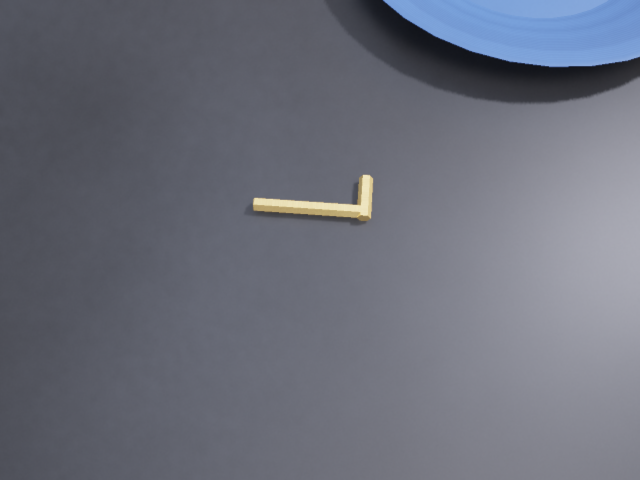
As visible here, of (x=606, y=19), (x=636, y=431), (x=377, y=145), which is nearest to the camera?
(x=636, y=431)

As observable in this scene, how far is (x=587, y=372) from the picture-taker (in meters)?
0.24

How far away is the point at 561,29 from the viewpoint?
299 millimetres

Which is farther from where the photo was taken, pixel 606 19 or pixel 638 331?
pixel 606 19

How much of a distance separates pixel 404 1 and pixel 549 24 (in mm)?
76

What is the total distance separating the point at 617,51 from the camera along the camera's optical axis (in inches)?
11.07

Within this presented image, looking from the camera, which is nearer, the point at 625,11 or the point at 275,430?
the point at 275,430

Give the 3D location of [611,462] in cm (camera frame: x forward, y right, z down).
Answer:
(22.2, 10.9, 8.3)

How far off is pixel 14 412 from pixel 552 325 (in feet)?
0.71

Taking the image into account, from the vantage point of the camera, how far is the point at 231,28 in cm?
31.3

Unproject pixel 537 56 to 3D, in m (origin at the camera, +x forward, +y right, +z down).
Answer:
(0.280, 0.102, -0.086)

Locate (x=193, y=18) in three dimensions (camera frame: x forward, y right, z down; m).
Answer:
(0.316, -0.067, -0.118)

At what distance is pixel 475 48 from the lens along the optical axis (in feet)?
0.92

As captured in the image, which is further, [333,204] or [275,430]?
[333,204]

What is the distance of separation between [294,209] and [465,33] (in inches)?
4.81

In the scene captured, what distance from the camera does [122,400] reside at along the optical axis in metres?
0.23

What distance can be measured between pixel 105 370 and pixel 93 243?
0.06 meters

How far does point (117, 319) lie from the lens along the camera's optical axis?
247 mm

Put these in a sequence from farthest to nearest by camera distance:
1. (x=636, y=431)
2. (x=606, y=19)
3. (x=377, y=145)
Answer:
(x=606, y=19) → (x=377, y=145) → (x=636, y=431)

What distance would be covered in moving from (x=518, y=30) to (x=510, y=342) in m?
0.16

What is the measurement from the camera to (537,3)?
1.027ft

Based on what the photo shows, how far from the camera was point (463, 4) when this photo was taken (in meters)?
0.31

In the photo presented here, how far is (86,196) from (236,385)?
113mm
